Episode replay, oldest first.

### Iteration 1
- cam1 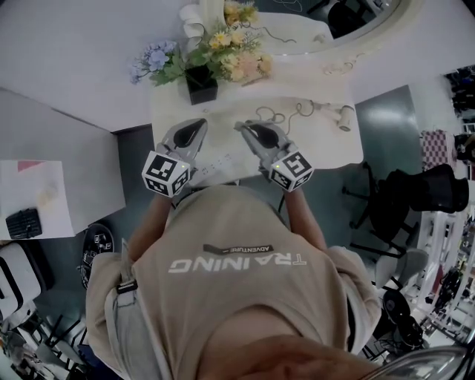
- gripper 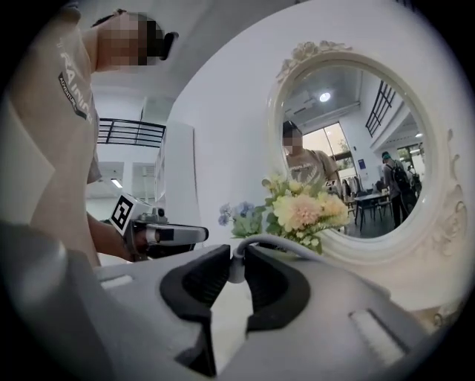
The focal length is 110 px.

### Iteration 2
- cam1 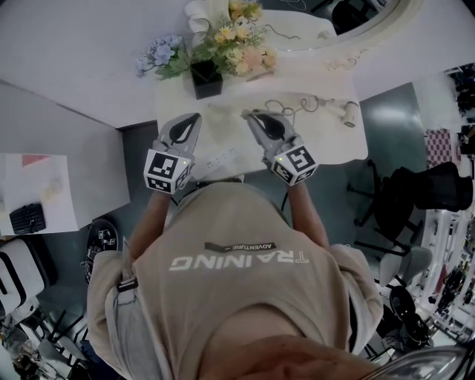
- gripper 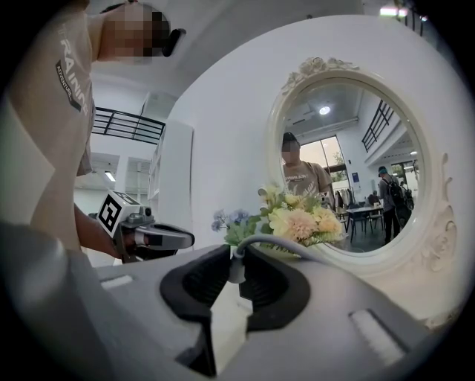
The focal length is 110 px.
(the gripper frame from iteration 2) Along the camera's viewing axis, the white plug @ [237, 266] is 100 mm out.
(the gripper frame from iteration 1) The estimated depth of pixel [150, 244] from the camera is 159 mm.
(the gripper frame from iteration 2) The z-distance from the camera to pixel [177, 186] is 846 mm.
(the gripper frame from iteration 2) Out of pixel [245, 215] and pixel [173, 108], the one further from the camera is pixel [173, 108].
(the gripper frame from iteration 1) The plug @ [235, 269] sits 99 mm from the camera.
